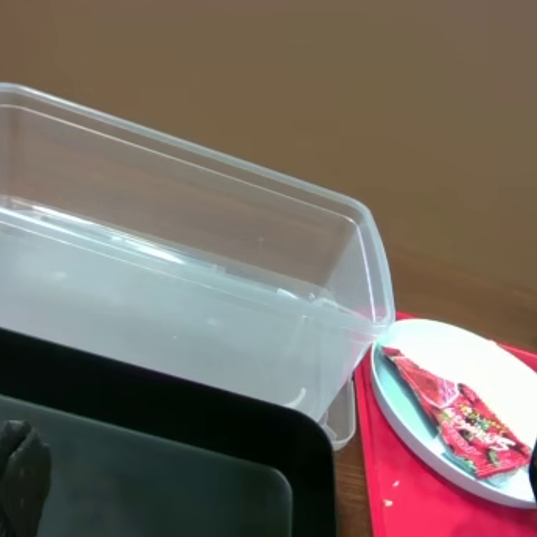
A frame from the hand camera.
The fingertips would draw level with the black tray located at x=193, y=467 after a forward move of 13.3 cm.
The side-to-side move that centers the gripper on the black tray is 5.4 cm left.
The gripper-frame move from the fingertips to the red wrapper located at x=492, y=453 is 13.3 cm right, 18.2 cm down and 17.2 cm forward.
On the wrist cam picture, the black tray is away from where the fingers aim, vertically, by 15.1 cm down.
